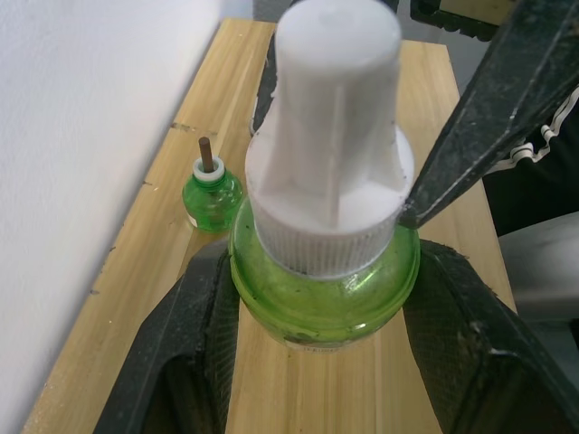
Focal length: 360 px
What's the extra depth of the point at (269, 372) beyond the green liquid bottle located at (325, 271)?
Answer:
The distance from the camera to the point at (269, 372) exceeds that to the green liquid bottle located at (325, 271) by 5.6in.
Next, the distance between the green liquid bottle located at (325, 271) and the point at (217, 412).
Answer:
Between the green liquid bottle located at (325, 271) and the point at (217, 412), the distance is 1.3in.
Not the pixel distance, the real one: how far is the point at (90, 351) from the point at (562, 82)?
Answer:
The vector from the point at (90, 351) to the point at (562, 82) has a length of 9.6in.
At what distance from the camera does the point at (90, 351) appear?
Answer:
Seen from the camera, the point at (90, 351) lies at a depth of 8.2in.
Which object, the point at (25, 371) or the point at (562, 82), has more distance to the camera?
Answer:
Of the pair the point at (25, 371) and the point at (562, 82), the one farther out is the point at (25, 371).
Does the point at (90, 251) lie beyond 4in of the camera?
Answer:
yes
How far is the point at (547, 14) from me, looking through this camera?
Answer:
From where the picture was taken, the point at (547, 14) is about 2.6in away.
